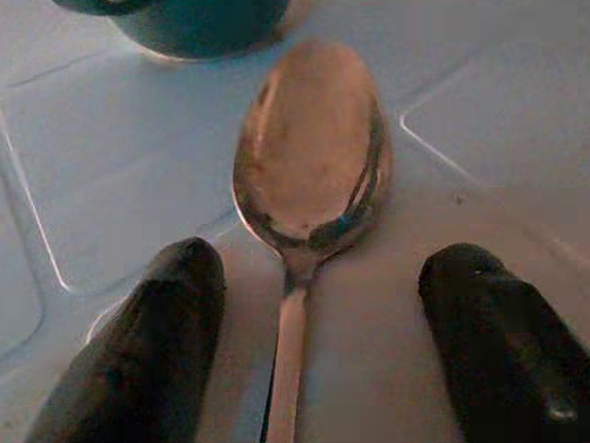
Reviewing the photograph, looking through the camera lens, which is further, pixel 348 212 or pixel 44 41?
pixel 44 41

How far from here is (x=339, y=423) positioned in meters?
0.087

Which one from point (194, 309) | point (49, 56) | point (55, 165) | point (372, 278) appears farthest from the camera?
point (49, 56)

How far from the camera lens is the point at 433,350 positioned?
0.317 feet

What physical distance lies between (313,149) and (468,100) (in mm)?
67

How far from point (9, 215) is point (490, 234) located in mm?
130

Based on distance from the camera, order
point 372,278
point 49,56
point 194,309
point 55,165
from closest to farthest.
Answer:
point 194,309
point 372,278
point 55,165
point 49,56

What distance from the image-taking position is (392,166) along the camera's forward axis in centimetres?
13.0

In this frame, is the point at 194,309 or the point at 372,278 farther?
the point at 372,278

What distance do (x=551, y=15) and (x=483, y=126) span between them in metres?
0.081

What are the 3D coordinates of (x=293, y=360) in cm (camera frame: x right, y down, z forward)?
(0.0, 2.9, 9.5)

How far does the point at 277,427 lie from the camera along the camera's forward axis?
0.085 meters

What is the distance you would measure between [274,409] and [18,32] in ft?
0.622

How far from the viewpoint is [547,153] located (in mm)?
137

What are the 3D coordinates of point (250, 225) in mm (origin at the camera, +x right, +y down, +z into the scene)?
(-11, 1, 112)

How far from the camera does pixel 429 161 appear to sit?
136 mm

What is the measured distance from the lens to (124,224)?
0.124m

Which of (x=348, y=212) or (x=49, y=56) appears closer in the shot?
(x=348, y=212)

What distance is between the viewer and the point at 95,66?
174 mm

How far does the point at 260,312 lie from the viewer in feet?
0.339

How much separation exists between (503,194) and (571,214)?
0.057 ft

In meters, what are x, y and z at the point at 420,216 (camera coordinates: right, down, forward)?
(0.033, -0.001, 0.123)
